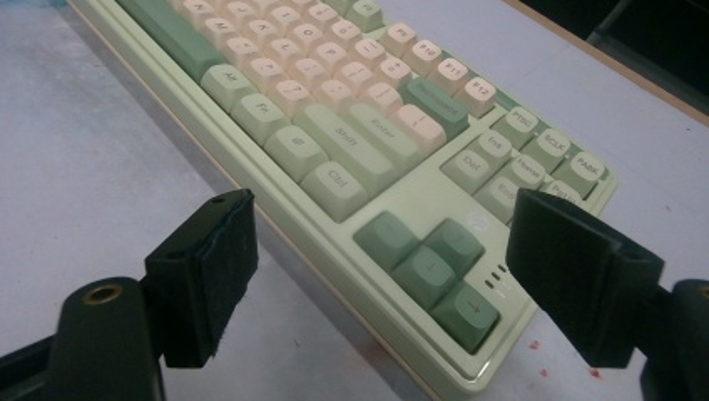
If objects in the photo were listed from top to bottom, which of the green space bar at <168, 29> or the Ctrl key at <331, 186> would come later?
the Ctrl key
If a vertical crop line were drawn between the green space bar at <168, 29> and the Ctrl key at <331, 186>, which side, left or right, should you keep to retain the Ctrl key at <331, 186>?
right
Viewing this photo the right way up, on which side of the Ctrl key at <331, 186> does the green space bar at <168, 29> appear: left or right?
left
